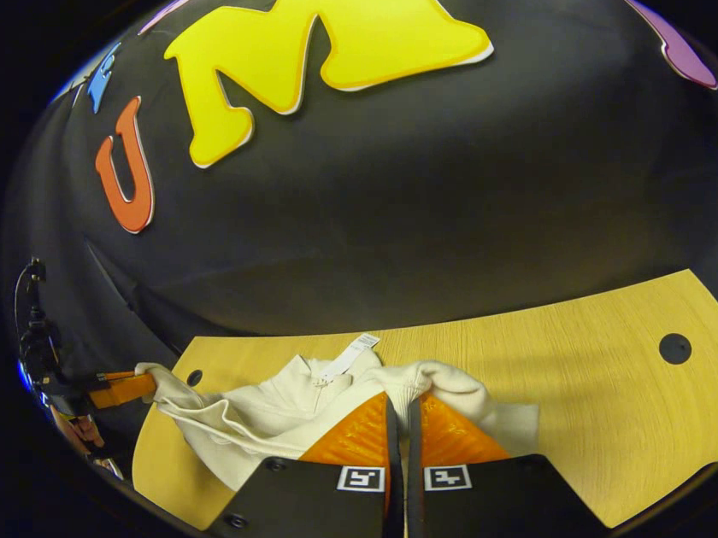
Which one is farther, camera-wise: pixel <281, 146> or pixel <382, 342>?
pixel <382, 342>
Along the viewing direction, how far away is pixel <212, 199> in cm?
33.4cm
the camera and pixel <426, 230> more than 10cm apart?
yes
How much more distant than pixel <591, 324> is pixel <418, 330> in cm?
13.9cm
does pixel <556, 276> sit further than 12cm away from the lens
yes
